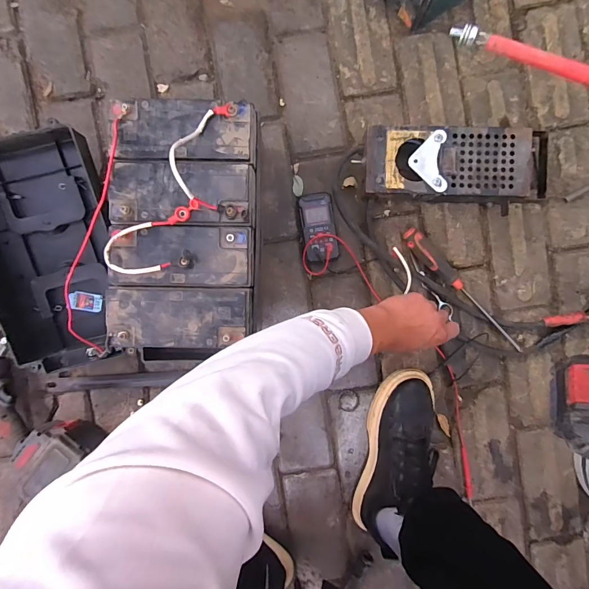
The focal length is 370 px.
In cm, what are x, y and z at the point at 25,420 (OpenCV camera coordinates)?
(-46.2, 21.7, 64.3)

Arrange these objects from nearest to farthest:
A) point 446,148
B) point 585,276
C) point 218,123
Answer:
point 218,123 < point 446,148 < point 585,276

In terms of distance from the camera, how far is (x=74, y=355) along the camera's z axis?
1.962 ft

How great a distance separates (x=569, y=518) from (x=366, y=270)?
555 mm

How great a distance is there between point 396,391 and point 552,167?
451 mm

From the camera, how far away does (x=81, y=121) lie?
619mm

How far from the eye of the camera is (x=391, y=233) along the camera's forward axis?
630mm

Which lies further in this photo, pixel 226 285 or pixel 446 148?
pixel 446 148

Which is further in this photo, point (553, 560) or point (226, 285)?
point (553, 560)

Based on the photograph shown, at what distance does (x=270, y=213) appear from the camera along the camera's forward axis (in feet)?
2.06

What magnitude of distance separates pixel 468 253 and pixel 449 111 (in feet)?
0.78

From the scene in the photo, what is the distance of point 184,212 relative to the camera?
45.5 cm

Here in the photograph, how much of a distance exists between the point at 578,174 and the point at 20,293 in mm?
921

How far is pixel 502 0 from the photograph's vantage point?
2.003 ft

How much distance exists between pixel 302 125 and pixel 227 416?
52.2 cm

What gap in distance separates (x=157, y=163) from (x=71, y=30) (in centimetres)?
36.7

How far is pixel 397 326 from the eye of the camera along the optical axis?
50.7cm

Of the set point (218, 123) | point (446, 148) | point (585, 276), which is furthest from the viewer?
point (585, 276)

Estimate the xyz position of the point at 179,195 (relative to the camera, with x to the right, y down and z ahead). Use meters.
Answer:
(-0.141, -0.122, 0.460)

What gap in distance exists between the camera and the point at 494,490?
65.1 centimetres

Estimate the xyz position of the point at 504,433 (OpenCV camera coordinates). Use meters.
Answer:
(0.358, 0.236, 0.638)

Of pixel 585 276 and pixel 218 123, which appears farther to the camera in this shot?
pixel 585 276

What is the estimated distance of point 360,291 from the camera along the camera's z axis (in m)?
0.64
